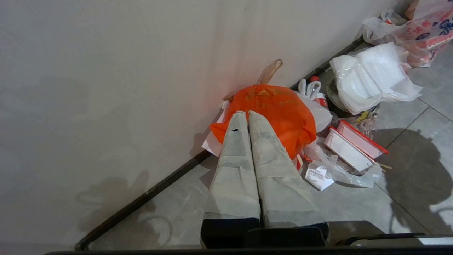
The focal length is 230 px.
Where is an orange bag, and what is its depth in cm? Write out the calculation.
Pixel: (274, 101)
Endpoints: (241, 90), (296, 154)
Size in pixels = √((296 − 241)² + (154 − 90)²) = 84 px
True size ≈ 20.0 cm
Distance = focal length × true size ÷ size in pixels = 230 × 20.0 ÷ 84 = 54.8 cm
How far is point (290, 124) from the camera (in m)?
0.492
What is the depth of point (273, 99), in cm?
53.3
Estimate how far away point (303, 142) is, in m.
0.534
